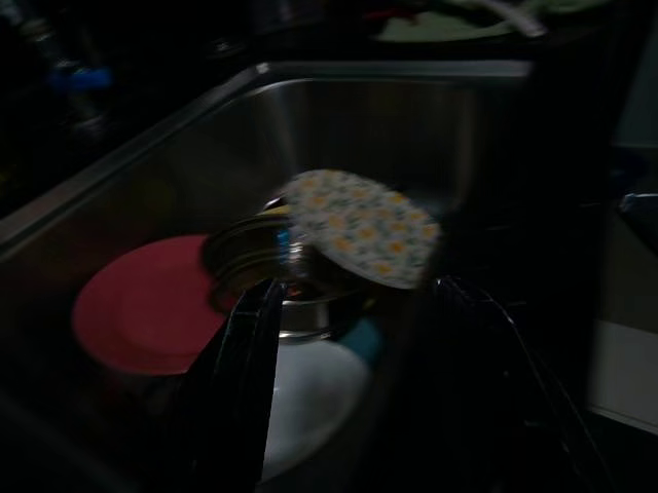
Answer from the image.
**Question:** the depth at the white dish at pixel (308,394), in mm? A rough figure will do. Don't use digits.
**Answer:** Three hundred twenty-seven millimetres.

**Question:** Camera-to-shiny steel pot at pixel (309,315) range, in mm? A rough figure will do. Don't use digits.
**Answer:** Three hundred sixty-four millimetres.

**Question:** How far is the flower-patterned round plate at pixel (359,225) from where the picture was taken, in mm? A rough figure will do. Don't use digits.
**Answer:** Four hundred twenty-one millimetres.

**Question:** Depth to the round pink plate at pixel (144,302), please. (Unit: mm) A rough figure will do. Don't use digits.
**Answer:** Three hundred ninety-three millimetres.

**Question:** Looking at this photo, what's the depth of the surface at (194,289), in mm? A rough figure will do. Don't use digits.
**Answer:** Four hundred fifteen millimetres.

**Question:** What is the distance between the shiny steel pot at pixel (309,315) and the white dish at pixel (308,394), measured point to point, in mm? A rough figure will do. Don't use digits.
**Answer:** Sixty-seven millimetres.

